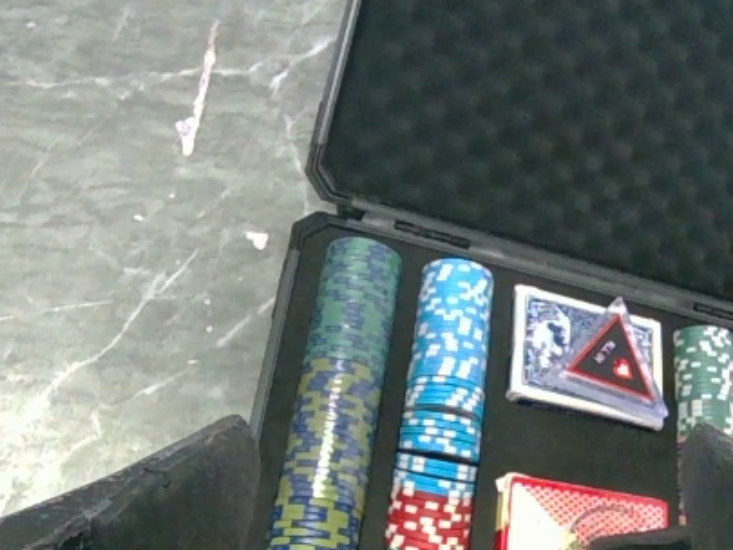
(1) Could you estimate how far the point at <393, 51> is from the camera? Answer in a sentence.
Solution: It's about 42.6 cm away.
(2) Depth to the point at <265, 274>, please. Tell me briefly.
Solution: 45.6 cm.
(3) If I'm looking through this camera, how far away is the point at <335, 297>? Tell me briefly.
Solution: About 39.0 cm.
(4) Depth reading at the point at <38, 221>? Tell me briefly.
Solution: 44.3 cm.
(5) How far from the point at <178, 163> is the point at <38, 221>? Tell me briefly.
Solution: Estimated: 8.0 cm.
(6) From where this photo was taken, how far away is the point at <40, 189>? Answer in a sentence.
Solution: The point at <40, 189> sits about 45.1 cm away.
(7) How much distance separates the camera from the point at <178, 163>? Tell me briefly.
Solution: Estimated at 47.7 cm.
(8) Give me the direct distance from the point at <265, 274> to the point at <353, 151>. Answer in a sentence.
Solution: My estimate is 8.6 cm.
